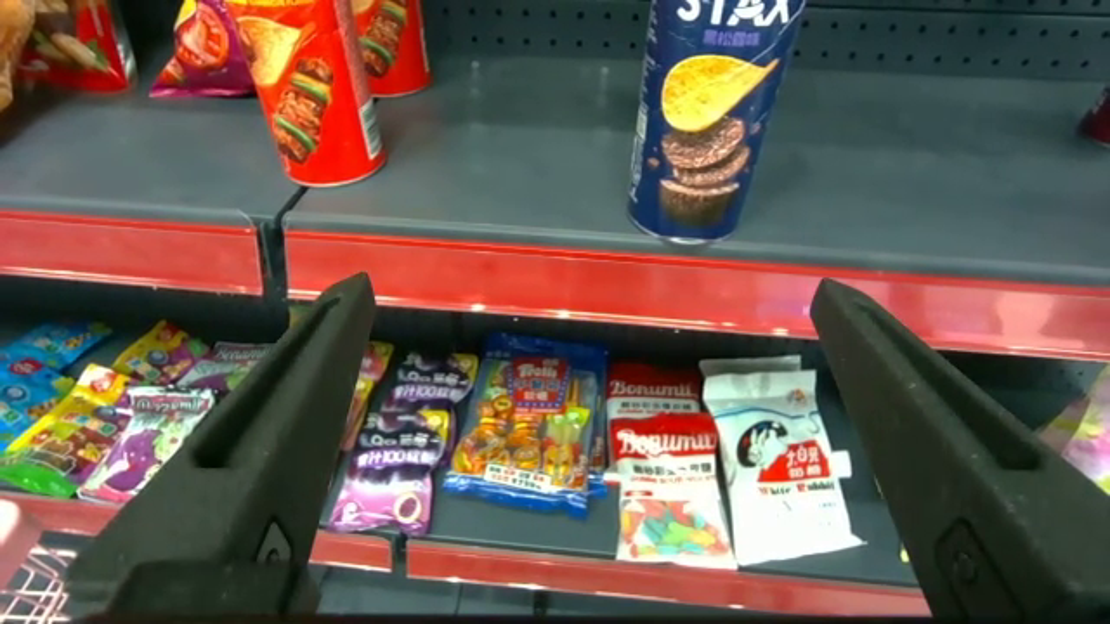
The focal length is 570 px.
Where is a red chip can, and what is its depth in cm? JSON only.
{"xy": [387, 37], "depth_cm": 43.3}
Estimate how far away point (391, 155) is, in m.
0.388
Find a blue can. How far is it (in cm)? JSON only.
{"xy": [718, 45], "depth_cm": 24.7}
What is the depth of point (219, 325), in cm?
82.6
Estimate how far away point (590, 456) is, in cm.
65.3
